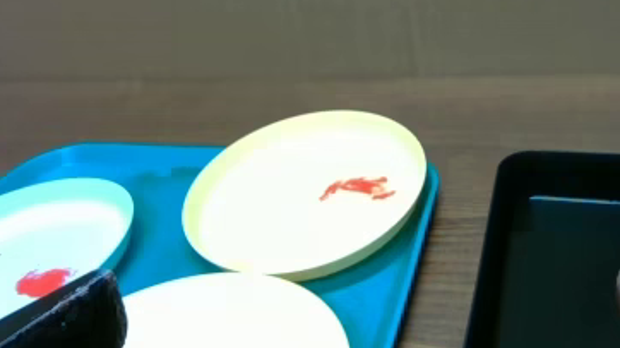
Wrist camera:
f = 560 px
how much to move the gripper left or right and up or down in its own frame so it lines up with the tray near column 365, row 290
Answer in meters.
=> Left: 0.014 meters, then down: 0.181 meters.
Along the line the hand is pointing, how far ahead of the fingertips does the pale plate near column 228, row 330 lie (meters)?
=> 0.169 meters.
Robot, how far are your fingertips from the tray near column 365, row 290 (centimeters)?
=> 26.5 centimeters.
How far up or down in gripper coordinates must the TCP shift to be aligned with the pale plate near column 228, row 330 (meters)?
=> Down: 0.189 meters.
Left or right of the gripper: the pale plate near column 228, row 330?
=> Left.
